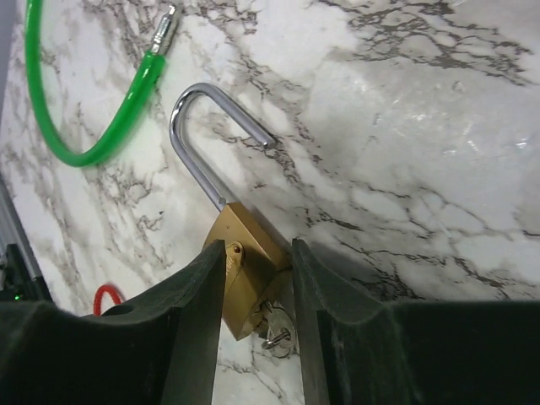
Camera-to-brass padlock at <257, 263> range?
(1) 32.5 cm (2) 69.9 cm (3) 7.0 cm (4) 15.1 cm
4
